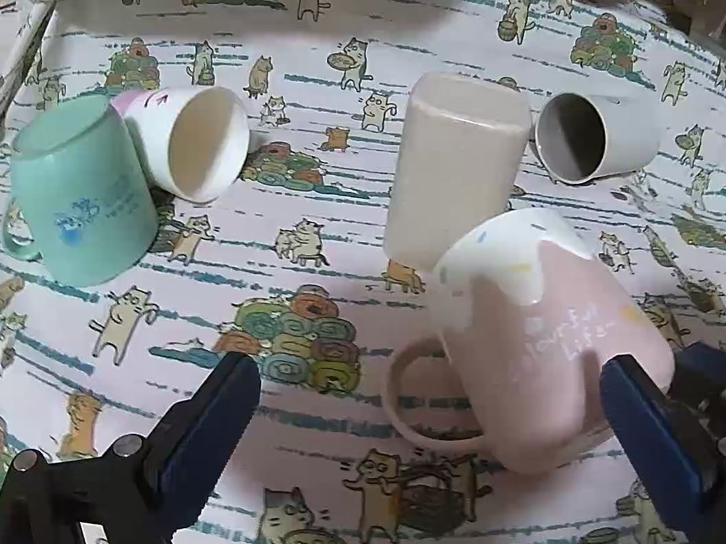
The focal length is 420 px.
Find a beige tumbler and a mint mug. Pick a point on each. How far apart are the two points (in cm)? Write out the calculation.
Beige tumbler: at (457, 169), depth ~ 21.0 cm
Mint mug: at (85, 197), depth ~ 17.0 cm
Offset in the image plane ~ 19.6 cm
Depth offset = 21.0 - 17.0 = 4.0 cm
Distance = sqrt(offset in the image plane**2 + depth offset**2) = sqrt(19.6**2 + 4.0**2) = 20.0 cm
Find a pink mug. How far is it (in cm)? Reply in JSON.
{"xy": [539, 335], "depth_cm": 14.0}
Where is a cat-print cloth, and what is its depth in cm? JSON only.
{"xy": [319, 204], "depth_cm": 28.8}
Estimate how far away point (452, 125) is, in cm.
19.7
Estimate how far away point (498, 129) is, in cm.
19.6
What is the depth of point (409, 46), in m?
0.375
